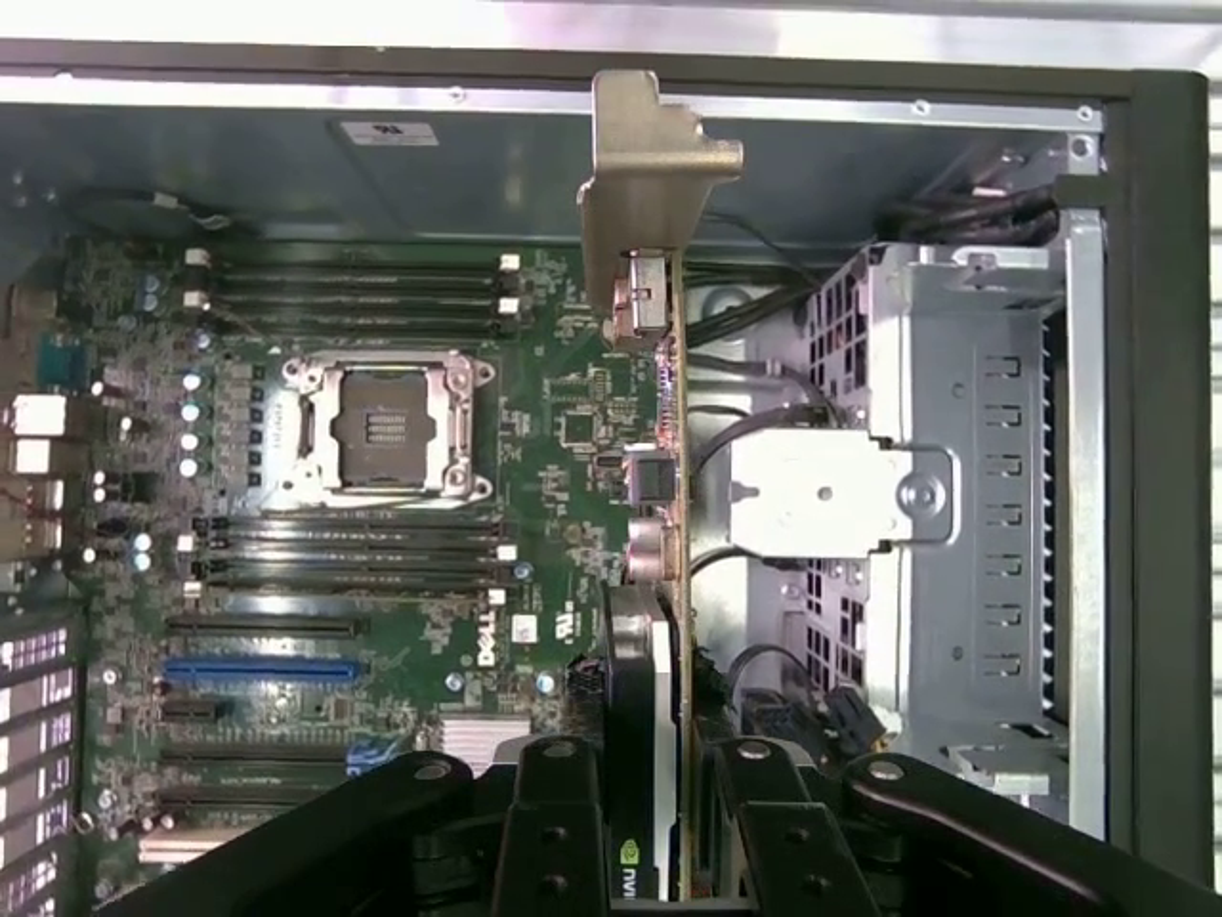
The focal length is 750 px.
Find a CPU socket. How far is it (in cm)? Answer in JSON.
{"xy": [388, 415], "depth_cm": 36.1}
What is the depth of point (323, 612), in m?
0.36
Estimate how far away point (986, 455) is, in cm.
28.6
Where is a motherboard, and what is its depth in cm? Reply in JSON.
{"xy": [354, 539], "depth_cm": 35.9}
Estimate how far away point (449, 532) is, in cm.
36.0
